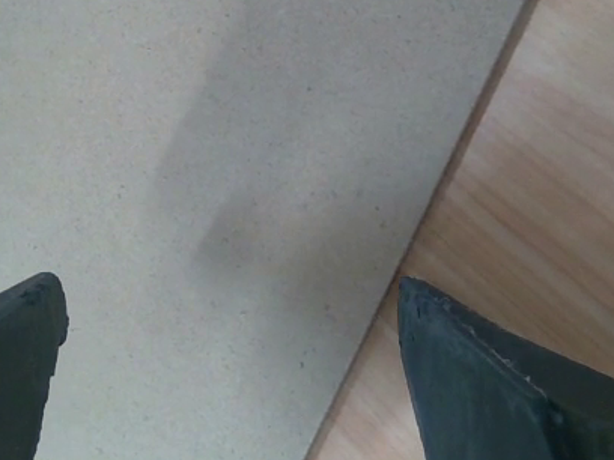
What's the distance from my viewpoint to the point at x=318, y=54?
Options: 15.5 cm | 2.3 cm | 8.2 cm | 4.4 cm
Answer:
15.5 cm
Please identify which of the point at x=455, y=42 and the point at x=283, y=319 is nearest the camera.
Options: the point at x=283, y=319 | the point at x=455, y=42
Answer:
the point at x=455, y=42
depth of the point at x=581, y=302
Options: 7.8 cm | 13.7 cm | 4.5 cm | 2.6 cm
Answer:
13.7 cm
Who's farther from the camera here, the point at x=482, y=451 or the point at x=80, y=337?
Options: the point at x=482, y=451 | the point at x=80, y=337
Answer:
the point at x=80, y=337
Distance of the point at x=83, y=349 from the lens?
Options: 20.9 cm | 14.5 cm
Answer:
20.9 cm
